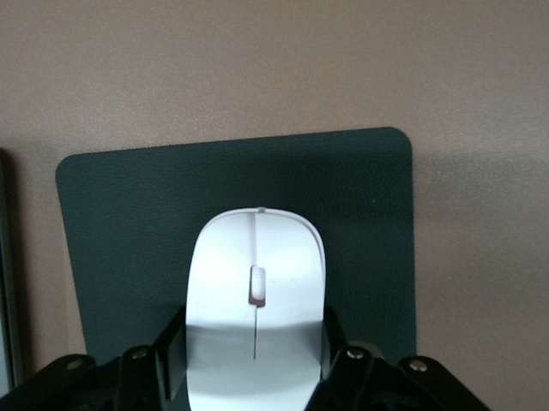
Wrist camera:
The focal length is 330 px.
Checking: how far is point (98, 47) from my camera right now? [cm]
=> 14.5 centimetres.
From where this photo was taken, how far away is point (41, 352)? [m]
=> Maybe 0.165 metres.
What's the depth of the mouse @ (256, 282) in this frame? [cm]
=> I'd say 14.2 centimetres.
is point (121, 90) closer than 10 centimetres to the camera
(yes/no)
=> no
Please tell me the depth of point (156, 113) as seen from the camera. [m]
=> About 0.149 metres.
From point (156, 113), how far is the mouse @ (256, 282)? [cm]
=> Roughly 8.8 centimetres.
